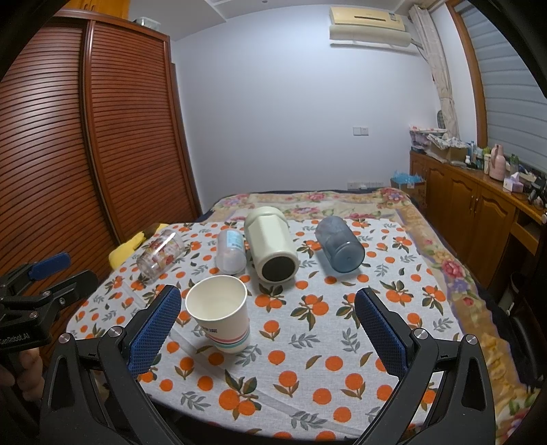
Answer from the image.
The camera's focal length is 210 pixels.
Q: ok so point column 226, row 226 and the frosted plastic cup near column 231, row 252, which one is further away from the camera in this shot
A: Of the two, point column 226, row 226 and the frosted plastic cup near column 231, row 252, the farther is point column 226, row 226.
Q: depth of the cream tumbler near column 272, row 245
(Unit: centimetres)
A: The cream tumbler near column 272, row 245 sits 32.3 centimetres from the camera.
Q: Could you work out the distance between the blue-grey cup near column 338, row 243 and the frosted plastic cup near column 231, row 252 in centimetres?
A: A straight line from the blue-grey cup near column 338, row 243 to the frosted plastic cup near column 231, row 252 would be 18.2 centimetres long.
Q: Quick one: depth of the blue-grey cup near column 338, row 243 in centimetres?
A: The camera's distance to the blue-grey cup near column 338, row 243 comes out to 33.0 centimetres.
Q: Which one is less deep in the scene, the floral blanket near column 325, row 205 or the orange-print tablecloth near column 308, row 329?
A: Measured from the camera, the closer of the floral blanket near column 325, row 205 and the orange-print tablecloth near column 308, row 329 is the orange-print tablecloth.
